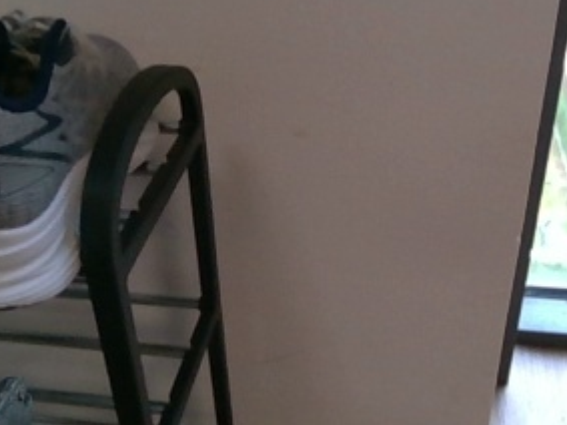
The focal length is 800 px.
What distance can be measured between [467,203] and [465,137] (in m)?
0.057

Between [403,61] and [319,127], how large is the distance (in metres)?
0.078

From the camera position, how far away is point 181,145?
1.637ft

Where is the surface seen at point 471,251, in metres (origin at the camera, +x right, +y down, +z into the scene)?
(0.151, 0.031, 0.637)

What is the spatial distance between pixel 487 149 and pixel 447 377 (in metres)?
0.228

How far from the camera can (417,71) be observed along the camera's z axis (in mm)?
560

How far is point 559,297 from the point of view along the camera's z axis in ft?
4.023

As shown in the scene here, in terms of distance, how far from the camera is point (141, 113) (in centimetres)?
40.7

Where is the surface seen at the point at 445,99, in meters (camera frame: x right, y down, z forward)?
(0.116, -0.081, 0.569)

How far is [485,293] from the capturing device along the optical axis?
657mm

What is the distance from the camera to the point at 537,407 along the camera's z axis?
105.2 centimetres

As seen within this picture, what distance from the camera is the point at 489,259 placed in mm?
639

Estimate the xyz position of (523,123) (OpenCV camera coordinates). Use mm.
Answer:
(174, -64, 573)

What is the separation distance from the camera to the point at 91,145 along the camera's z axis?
41.0 cm

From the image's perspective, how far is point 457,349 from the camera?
68.9cm
